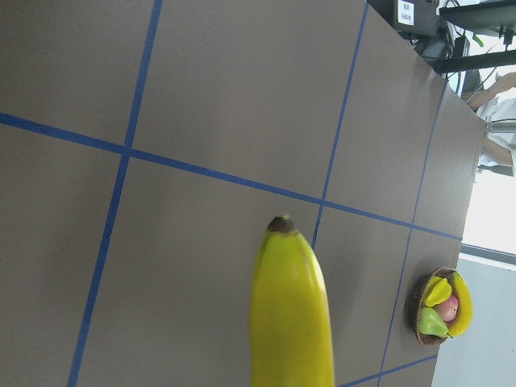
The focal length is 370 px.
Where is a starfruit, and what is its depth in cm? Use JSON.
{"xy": [438, 292], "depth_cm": 102.3}
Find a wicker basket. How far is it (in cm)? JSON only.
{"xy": [429, 340], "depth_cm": 109.7}
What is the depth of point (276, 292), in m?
0.155
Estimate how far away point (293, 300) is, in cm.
15.4
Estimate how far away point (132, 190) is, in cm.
45.6
